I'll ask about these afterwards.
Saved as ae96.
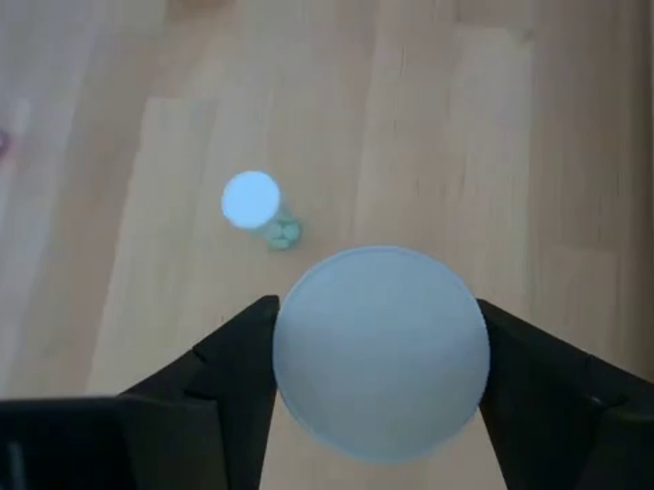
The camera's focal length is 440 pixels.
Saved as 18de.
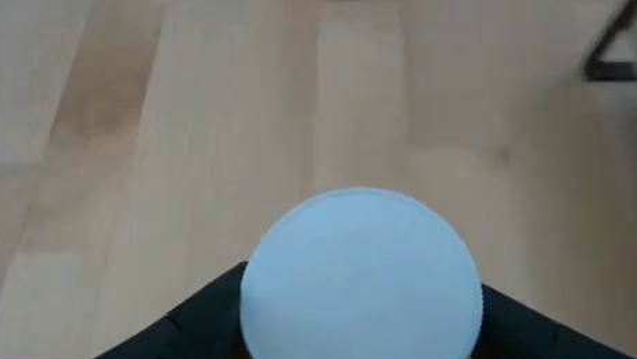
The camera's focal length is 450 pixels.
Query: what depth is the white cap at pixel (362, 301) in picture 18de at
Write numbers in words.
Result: Eight centimetres
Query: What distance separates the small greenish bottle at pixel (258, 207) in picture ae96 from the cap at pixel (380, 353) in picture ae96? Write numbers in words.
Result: Twelve centimetres
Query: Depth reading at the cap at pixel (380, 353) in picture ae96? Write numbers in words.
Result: Nine centimetres
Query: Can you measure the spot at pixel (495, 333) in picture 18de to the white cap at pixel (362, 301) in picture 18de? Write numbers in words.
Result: Two centimetres
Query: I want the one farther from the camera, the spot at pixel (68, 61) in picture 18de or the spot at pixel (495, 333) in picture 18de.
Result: The spot at pixel (68, 61) in picture 18de
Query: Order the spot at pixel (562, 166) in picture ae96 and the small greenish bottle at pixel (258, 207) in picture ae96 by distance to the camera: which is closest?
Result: The small greenish bottle at pixel (258, 207) in picture ae96
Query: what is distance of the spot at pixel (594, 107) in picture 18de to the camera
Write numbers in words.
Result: Twenty-three centimetres
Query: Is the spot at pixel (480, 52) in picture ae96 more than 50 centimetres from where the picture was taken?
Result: No
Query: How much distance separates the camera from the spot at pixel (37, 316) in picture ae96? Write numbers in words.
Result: Twenty-seven centimetres
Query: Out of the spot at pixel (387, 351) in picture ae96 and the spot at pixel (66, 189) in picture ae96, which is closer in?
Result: The spot at pixel (387, 351) in picture ae96
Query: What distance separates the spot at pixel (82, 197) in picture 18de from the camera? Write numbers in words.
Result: Twenty-two centimetres
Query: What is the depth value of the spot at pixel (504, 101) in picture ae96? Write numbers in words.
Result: Twenty-five centimetres
